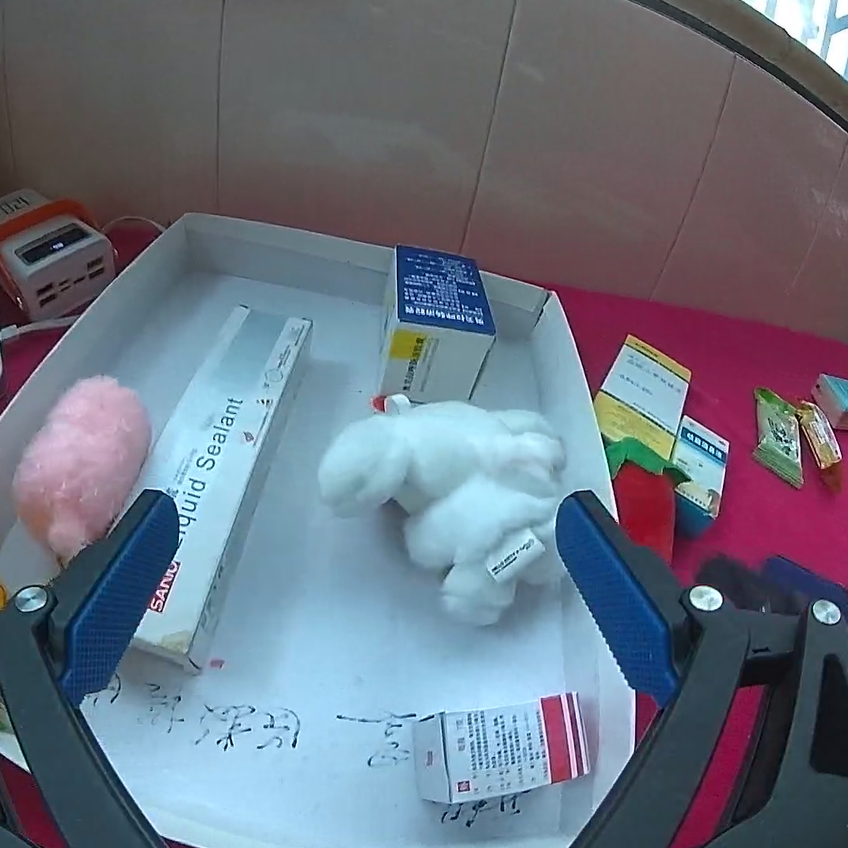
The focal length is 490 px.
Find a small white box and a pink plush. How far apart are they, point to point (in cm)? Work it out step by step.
Small white box: pixel (440, 328), depth ≈ 23.1 cm
Pink plush: pixel (79, 468), depth ≈ 13.6 cm
Gap in the image plane ≈ 13.8 cm
Depth gap = 23.1 - 13.6 = 9.5 cm
Distance = √(gap in the image plane² + depth gap²) = √(13.8² + 9.5²) = 16.8 cm
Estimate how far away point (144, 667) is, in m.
0.14
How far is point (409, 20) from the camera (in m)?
0.27
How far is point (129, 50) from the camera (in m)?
0.27
